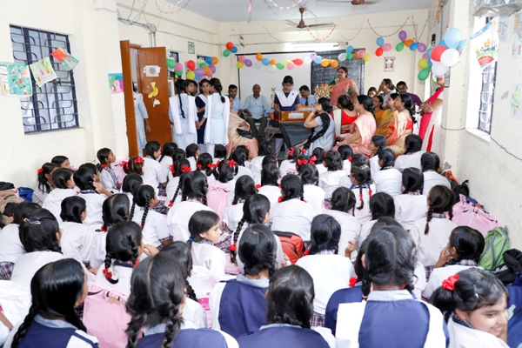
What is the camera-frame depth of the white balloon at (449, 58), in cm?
404.3
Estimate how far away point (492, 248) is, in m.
2.695
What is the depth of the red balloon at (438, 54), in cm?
417.2
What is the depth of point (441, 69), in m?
4.348
